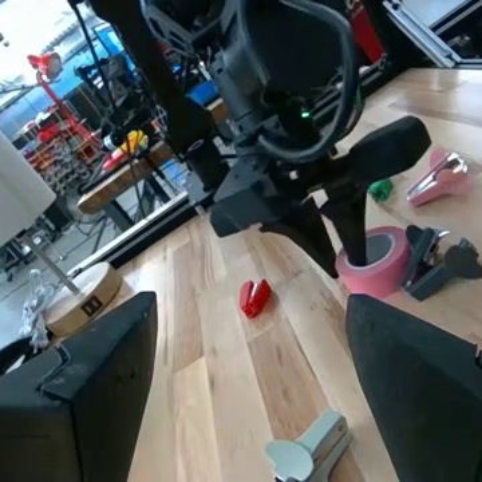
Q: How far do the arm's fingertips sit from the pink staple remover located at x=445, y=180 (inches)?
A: The gap is 13.3 inches.
